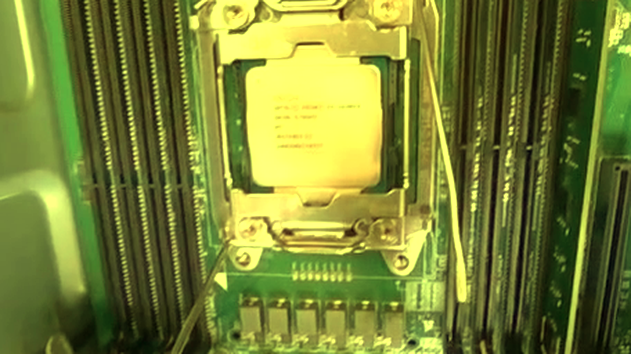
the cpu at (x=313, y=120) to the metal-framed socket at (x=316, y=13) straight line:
3.2 cm
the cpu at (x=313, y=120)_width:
4.4 cm
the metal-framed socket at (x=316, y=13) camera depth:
16.5 cm
